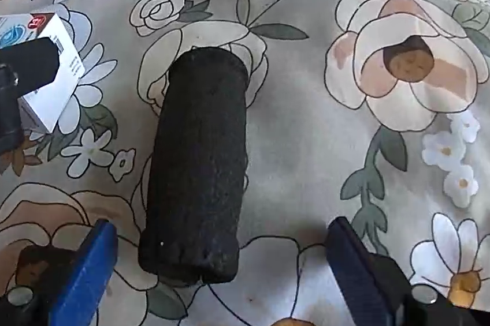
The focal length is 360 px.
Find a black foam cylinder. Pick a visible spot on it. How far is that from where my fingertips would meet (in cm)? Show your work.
Where the fingertips would meet: pixel (223, 234), depth ~ 12.9 cm
Black foam cylinder: pixel (200, 145), depth ~ 11.3 cm
Ahead = object depth - fingertip depth = 11.3 - 12.9 = -1.6 cm
Right of the fingertips ~ -0.8 cm
Down from the fingertips ~ -3.4 cm
Total distance = sqrt(ahead**2 + right**2 + down**2) = sqrt((-1.6)**2 + (-0.8)**2 + (-3.4)**2) = 3.8 cm
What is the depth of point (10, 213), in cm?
13.7
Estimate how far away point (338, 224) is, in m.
0.107
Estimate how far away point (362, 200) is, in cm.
12.5
